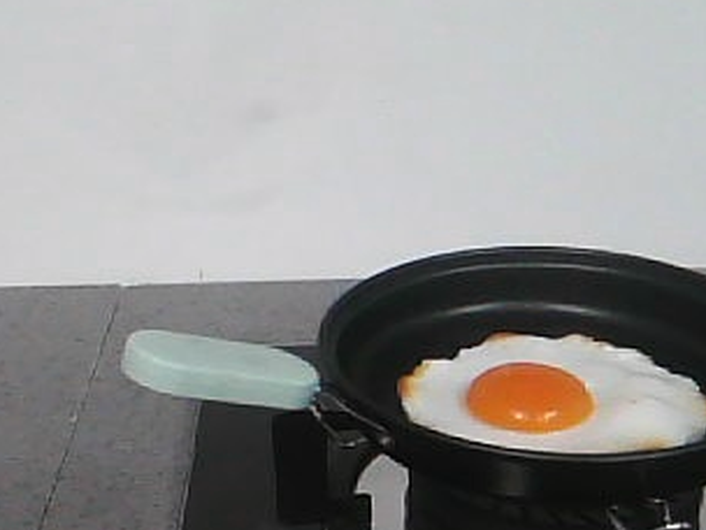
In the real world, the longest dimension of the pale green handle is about 62 millimeters.
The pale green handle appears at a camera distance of 339 millimeters.
